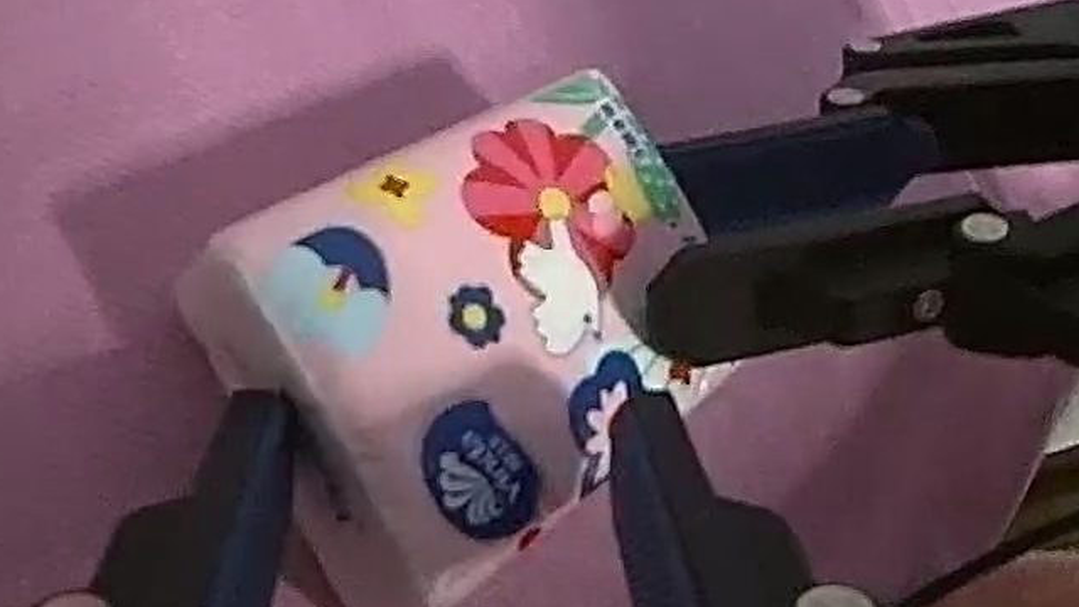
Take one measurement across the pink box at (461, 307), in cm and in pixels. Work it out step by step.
Actual size: about 5.2 cm
Edges: (383, 160), (569, 508)
Size in pixels = sqrt((569 - 383)^2 + (508 - 160)^2) = 395 px
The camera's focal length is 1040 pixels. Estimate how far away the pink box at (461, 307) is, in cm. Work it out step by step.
Distance from the camera = focal length * actual size / size in pixels = 1040 * 5.2 / 395 = 13.7 cm
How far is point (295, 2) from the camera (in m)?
0.178
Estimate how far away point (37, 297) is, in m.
0.131
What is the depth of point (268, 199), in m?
0.156
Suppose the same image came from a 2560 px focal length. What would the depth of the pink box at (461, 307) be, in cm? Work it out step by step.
Distance from the camera = focal length * actual size / size in pixels = 2560 * 5.2 / 395 = 33.7 cm
